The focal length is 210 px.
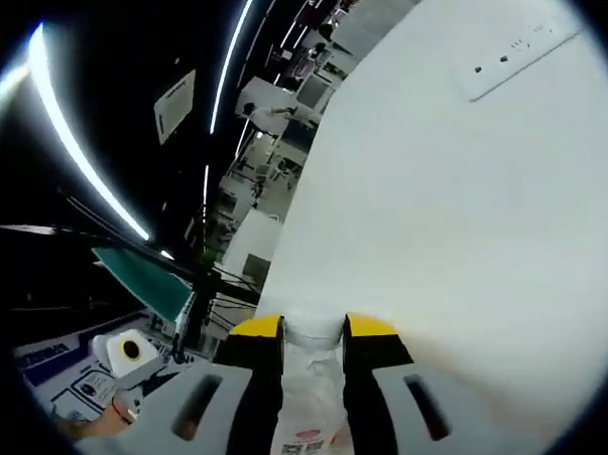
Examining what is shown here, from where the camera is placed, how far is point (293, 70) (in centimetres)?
257.1

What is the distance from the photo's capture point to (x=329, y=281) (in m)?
0.232

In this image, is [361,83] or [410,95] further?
[361,83]

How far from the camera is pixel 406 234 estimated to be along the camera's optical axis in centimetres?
15.4

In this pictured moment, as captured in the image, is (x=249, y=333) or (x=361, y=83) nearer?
(x=249, y=333)

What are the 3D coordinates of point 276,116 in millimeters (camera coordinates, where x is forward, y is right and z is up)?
(3085, -449, 1794)

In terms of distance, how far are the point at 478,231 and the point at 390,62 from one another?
1.366ft

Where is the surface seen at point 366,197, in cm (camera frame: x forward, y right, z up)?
(23.1, 7.0, 3.3)

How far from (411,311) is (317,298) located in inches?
5.27

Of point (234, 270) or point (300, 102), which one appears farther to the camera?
point (300, 102)

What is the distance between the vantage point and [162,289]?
442 mm

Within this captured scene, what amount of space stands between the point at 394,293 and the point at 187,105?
3.884m

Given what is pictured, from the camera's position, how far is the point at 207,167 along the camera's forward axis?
497.3cm

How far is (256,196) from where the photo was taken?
5.229m

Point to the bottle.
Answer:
(312, 408)

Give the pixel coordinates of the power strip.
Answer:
[519, 47]

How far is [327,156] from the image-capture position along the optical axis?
1.438 feet

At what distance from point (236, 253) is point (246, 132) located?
13.695 feet

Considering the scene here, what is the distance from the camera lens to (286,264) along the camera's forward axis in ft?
1.258
